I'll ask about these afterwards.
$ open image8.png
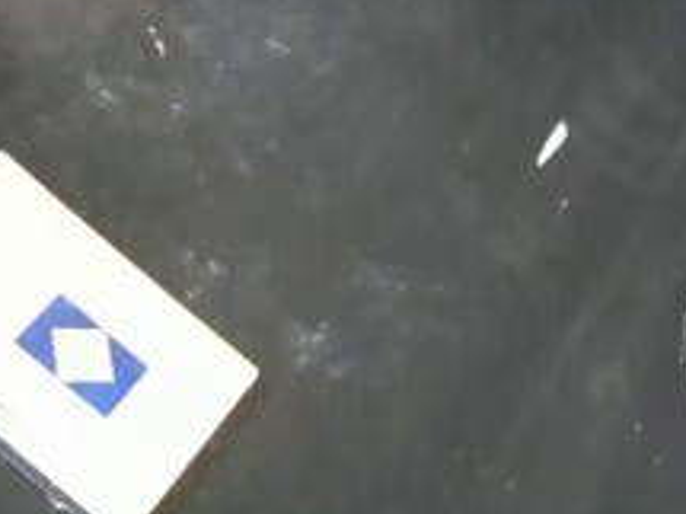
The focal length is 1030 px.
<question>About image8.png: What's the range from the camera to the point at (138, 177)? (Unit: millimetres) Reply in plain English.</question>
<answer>318 mm, roughly.</answer>
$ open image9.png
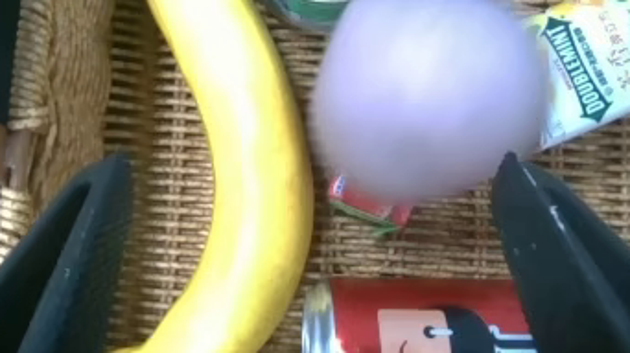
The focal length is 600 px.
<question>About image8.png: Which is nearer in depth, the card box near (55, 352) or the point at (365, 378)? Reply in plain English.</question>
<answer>It looks like the card box near (55, 352) is nearer.</answer>
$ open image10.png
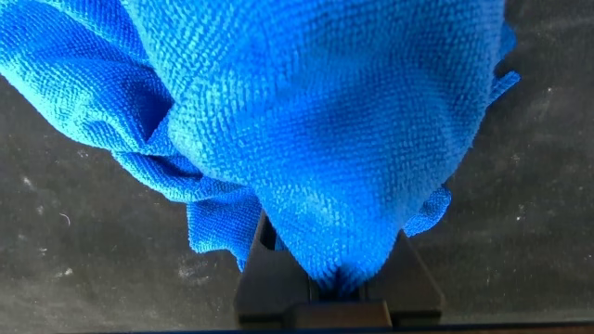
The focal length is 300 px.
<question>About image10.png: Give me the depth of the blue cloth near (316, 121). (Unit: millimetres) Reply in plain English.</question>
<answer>Close to 62 mm.</answer>
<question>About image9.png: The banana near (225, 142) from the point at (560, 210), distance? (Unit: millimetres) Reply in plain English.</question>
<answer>Roughly 116 mm in a straight line.</answer>
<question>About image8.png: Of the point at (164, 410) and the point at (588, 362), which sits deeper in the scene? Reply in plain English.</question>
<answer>The point at (588, 362) is farther.</answer>
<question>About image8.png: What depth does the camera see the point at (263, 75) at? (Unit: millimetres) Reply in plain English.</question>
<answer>350 mm or so.</answer>
